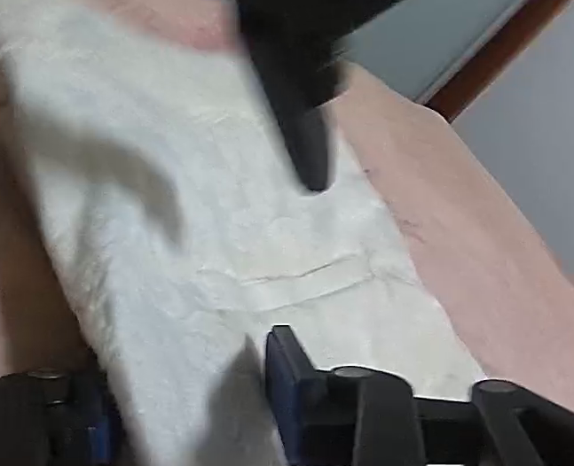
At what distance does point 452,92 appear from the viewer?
169.5 cm

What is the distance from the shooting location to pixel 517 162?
1.650 meters

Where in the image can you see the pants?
(207, 214)

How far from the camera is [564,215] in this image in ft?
5.205

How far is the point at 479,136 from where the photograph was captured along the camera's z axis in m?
1.702
